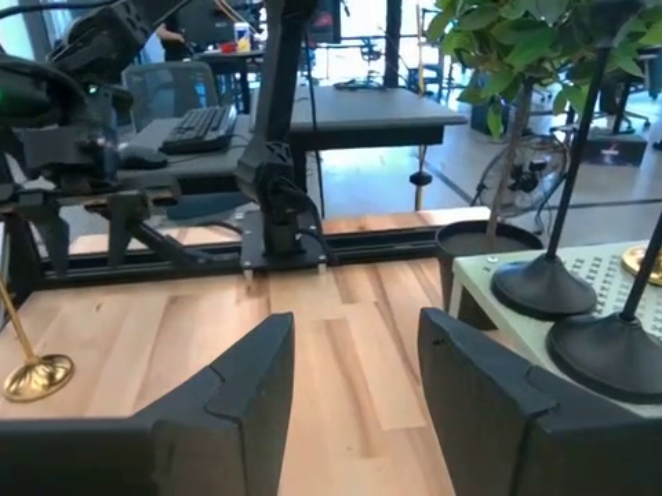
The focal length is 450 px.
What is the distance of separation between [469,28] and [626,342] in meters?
0.268

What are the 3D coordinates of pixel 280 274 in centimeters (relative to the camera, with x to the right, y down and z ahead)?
(-7.4, 4.0, 65.3)

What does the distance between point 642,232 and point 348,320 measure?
9.278 ft

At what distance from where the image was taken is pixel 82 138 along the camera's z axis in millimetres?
383

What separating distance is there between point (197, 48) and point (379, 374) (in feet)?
11.829

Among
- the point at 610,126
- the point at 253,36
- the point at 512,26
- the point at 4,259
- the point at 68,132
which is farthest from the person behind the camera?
the point at 610,126

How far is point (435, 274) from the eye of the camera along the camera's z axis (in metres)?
0.648

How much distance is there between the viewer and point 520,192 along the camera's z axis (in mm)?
2692

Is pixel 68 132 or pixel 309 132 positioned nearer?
pixel 68 132

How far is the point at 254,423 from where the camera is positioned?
61 mm

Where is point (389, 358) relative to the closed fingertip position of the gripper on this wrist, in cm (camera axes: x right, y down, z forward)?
(5.6, 10.2, 37.9)

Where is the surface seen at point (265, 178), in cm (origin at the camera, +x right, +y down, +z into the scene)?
(-8.8, -9.3, 59.7)

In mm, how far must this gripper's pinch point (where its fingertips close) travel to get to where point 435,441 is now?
330

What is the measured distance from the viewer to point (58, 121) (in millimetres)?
431

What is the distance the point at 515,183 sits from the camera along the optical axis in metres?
2.654

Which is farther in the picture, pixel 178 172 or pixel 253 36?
pixel 253 36

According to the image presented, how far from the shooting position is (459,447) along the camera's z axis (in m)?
0.084

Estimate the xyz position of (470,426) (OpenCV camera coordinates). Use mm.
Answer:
(25, 32, 80)

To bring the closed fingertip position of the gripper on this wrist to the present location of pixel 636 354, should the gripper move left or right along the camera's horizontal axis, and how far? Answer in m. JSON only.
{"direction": "right", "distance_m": 0.155}

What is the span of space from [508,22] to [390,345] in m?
0.333

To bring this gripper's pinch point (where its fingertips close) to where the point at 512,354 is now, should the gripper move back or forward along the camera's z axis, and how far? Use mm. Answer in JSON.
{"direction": "back", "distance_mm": 29}

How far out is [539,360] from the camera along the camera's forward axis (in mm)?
264

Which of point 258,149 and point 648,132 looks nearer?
point 258,149

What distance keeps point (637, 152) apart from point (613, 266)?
4.133 metres

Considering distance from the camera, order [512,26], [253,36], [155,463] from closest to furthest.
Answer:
[155,463] < [512,26] < [253,36]

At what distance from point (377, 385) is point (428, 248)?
0.294m

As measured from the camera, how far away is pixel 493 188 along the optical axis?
8.879ft
